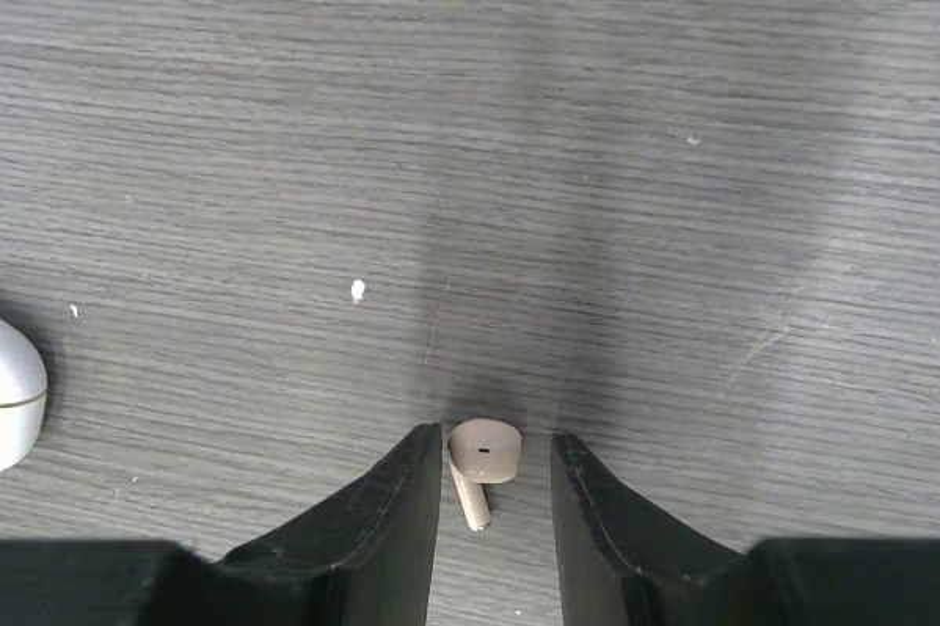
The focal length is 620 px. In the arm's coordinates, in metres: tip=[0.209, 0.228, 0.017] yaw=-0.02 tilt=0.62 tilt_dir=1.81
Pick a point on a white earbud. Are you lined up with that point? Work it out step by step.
White earbud: pixel (482, 446)
Spot straight below the gripper: (493, 449)
Error right in the picture: about -0.002 m
Error up in the picture: about 0.002 m
Picture right, in the arm's axes = (cos(yaw), sin(yaw)) = (cos(-0.02), sin(-0.02)) = (1.000, -0.020)
Picture up, in the arm's axes = (-sin(yaw), cos(yaw)) = (0.020, 1.000)
Move = error right * picture right + error up * picture up = -0.002 * (1.000, -0.020) + 0.002 * (0.020, 1.000) = (-0.002, 0.002) m
New position = tip + move = (0.209, 0.228) + (-0.002, 0.002) = (0.207, 0.230) m
Length of the move = sqrt((-0.002)^2 + 0.002^2) = 0.003 m
Lined up (within 0.02 m)? 0.003 < 0.02, so yes
